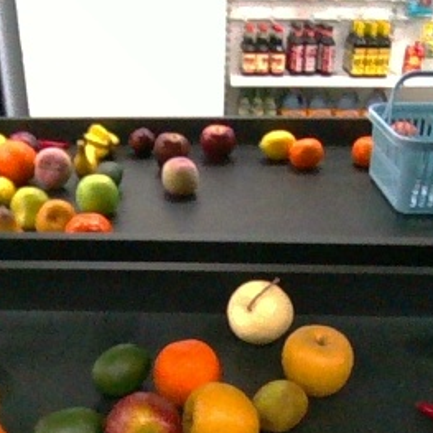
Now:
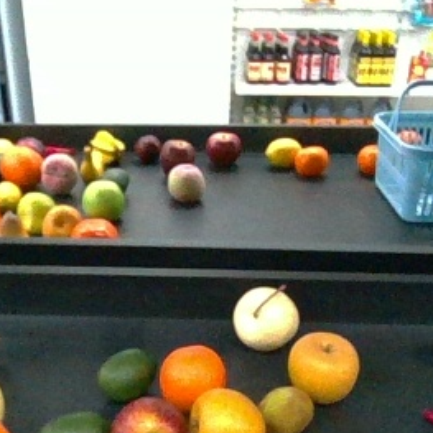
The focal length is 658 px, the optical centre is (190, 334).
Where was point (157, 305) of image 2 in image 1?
[151, 299]
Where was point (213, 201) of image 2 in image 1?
[207, 194]
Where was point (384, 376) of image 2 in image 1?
[378, 368]
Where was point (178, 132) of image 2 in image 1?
[172, 125]
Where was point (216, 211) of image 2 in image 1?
[210, 204]
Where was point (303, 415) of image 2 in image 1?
[297, 408]
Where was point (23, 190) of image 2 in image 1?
[17, 184]
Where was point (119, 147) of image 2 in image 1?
[113, 140]
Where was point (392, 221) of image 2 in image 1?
[387, 213]
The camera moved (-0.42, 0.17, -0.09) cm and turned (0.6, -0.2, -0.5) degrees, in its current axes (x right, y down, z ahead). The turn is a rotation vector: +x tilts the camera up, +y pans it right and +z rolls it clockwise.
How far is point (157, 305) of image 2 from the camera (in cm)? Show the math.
Same point in image 1: (151, 299)
Lens distortion: small
Corrected for the turn = (151, 299) rotated by (-0.6, 0.2, 0.5) degrees = (154, 306)
Shift in x = 154 − 157 = -3 px, too small to triangulate
Depth by eye ≈ 96.5 cm
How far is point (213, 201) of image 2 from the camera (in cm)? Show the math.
Same point in image 1: (207, 194)
Lens distortion: small
Corrected for the turn = (207, 194) rotated by (-0.6, 0.2, 0.5) degrees = (210, 201)
Shift in x = 210 − 213 = -3 px, too small to triangulate
Depth by eye ≈ 144.3 cm
